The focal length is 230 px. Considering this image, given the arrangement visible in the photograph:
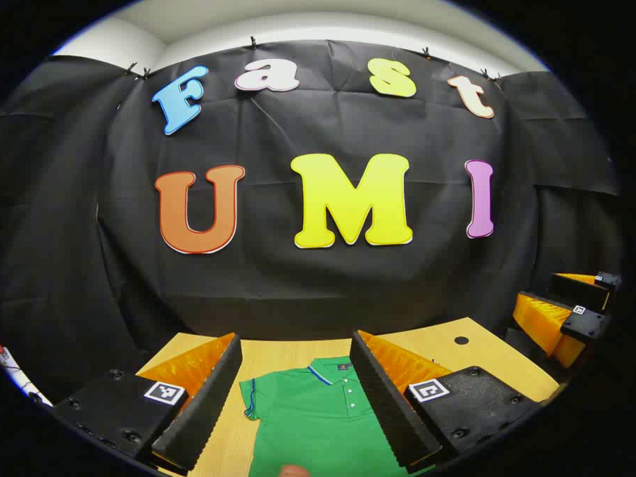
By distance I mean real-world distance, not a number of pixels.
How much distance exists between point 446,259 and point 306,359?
52.8 cm

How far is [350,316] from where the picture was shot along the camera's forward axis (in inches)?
24.40

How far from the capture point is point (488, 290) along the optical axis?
60.0 cm

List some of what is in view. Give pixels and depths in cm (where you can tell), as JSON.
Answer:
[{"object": "wooden table", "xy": [273, 354], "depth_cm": 54.2}, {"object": "green polo shirt", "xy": [315, 428]}]

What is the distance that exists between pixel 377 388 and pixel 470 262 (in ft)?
2.322

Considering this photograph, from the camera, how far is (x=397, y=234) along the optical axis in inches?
23.79

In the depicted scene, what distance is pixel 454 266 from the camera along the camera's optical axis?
616 millimetres

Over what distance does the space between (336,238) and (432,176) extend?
37.2 centimetres

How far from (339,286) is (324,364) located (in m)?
0.244

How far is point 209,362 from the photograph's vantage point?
92mm

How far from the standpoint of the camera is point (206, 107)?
1.872 feet

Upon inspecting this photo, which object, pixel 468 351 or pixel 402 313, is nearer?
pixel 468 351

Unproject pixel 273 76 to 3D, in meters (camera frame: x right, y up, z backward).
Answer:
(-0.135, 0.634, -0.567)

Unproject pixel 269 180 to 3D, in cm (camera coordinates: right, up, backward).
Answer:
(-13.1, 18.4, -59.4)

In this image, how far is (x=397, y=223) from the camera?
1.977 ft

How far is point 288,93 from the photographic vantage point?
0.583 meters
